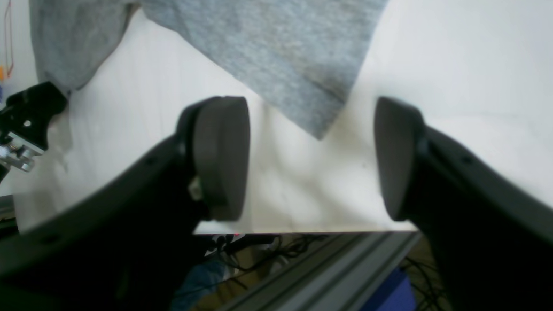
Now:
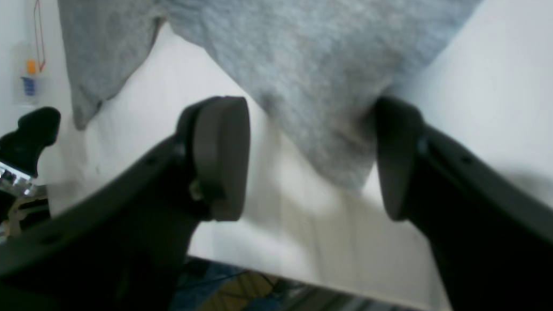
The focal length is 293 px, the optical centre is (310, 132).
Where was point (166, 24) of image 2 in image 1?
[139, 10]
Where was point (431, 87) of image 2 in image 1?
[370, 39]
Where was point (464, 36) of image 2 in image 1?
out of view
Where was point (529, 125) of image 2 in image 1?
[445, 60]
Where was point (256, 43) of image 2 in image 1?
[224, 18]
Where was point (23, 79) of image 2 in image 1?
out of view
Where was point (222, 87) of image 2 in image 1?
[193, 64]
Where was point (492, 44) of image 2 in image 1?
out of view
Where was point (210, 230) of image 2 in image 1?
hidden
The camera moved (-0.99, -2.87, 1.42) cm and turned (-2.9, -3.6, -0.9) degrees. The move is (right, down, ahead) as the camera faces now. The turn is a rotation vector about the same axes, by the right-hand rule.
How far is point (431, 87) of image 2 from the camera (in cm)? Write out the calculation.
Same point in image 1: (370, 39)
Lens distortion: small
Corrected for the turn = (370, 39) rotated by (2.9, 3.6, 0.9) degrees = (392, 22)
Shift in y = 22 − 87 = -65 px
Pixels from centre = 22 − 132 = -110 px
Depth = (focal length × move down − pixels from centre × move ahead) / shift = (293 × (-2.87) − (-110) × 1.42) / (-65) = (-840.91 − (-156.2)) / (-65) = -684.71 / (-65) = 10.5 cm
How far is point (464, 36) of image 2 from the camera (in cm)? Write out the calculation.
Same point in image 1: out of view, so can't triangulate
Estimated depth ≈ 9.6 cm
